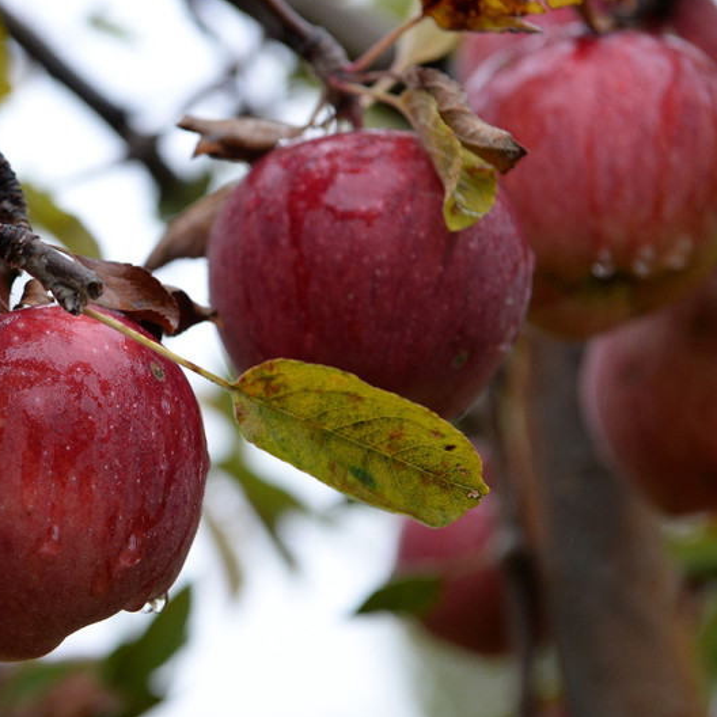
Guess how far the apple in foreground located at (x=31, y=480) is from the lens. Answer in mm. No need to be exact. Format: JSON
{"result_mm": 420}

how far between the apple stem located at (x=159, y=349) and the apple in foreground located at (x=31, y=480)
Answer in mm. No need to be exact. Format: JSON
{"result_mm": 44}

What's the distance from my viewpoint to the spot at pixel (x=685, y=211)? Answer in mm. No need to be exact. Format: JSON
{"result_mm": 578}

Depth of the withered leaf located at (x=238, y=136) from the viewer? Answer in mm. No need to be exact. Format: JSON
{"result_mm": 522}

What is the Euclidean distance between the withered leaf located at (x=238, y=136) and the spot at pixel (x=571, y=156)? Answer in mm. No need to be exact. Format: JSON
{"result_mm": 118}

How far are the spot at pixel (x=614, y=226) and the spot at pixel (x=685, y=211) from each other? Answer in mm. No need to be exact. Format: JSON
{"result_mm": 26}

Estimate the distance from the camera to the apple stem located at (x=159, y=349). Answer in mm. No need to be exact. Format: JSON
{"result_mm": 433}

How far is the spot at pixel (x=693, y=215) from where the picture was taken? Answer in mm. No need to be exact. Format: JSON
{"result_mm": 579}

